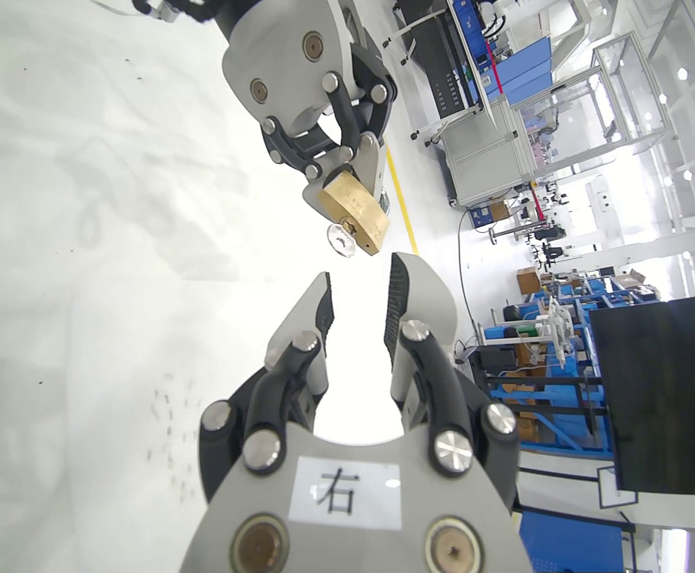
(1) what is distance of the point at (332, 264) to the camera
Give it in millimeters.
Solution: It's roughly 430 millimetres from the lens.
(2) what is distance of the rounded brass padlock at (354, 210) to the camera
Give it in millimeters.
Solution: It's roughly 143 millimetres from the lens.
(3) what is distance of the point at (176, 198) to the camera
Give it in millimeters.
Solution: It's roughly 277 millimetres from the lens.
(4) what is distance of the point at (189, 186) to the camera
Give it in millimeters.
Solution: It's roughly 289 millimetres from the lens.
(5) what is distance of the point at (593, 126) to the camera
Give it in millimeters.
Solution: It's roughly 2318 millimetres from the lens.
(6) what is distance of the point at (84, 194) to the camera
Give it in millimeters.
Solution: It's roughly 217 millimetres from the lens.
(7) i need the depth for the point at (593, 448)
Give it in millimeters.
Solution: The camera is 2122 millimetres from the point at (593, 448).
